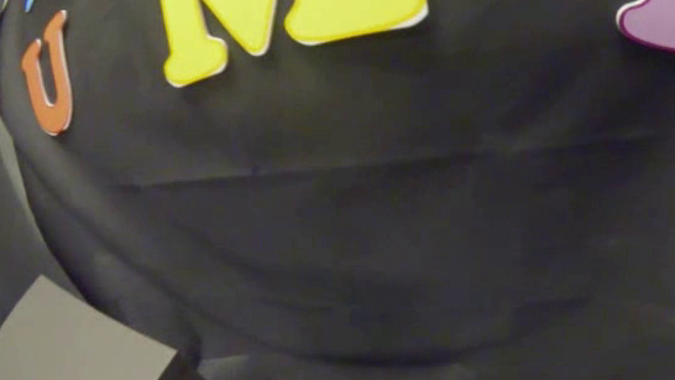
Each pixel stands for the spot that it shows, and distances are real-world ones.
Point 553,142 from point 263,114, distance? Estimated: 13.8 inches.
Point 563,369 from point 307,42, distance? Estimated: 31.4 inches.
Point 388,282 from point 544,102, distance? Estimated: 15.7 inches.
What's nearer the camera in this picture, point 263,114 or point 616,166? Point 616,166 is in front.
What distance is point 553,142 from the camera at? 15.3 inches.
